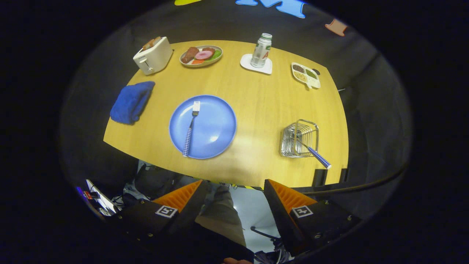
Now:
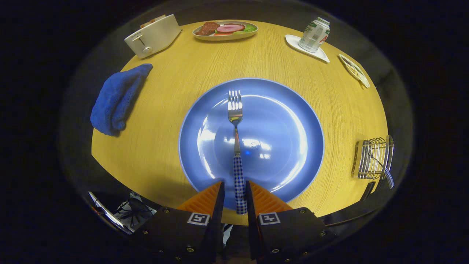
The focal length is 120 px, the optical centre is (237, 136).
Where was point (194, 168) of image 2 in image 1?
[174, 136]
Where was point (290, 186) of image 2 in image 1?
[219, 147]
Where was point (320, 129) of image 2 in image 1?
[236, 120]
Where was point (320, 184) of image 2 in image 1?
[246, 153]
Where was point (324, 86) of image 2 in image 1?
[256, 93]
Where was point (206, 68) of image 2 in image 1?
[185, 88]
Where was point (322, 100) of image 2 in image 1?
[251, 102]
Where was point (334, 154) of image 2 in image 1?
[256, 135]
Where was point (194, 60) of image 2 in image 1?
[179, 82]
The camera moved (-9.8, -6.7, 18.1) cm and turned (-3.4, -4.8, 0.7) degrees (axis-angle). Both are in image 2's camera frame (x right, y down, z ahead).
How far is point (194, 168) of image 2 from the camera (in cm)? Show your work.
Match in image 1: (174, 136)
Lens distortion: too large to triangulate
Estimated depth ≈ 15.2 cm
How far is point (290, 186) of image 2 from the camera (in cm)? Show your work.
Match in image 1: (219, 147)
Lens distortion: too large to triangulate
Estimated depth ≈ 15.0 cm
